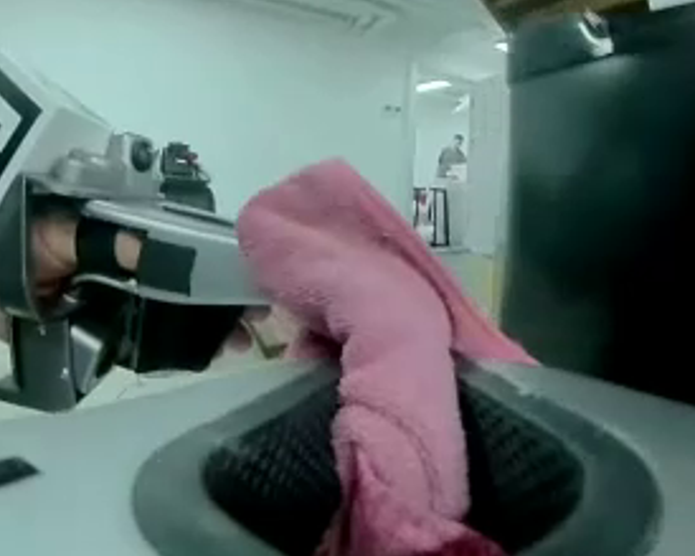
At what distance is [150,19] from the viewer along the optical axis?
2407 mm

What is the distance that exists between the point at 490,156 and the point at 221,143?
2.803m

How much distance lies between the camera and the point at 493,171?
12.677ft

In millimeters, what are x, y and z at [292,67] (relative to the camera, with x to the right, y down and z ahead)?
(-520, -1804, 3001)

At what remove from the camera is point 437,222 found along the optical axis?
4.589 meters

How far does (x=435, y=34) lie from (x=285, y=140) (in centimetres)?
214.6

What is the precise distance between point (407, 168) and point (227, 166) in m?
1.802

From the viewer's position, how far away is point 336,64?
10.392ft

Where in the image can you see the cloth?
[386,399]

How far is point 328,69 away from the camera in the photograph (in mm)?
3147

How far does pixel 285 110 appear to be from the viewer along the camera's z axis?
121.10 inches

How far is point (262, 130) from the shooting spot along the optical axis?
303.5 centimetres

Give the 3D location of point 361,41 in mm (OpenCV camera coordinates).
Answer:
(94, -2244, 3209)

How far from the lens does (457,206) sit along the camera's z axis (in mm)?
4543
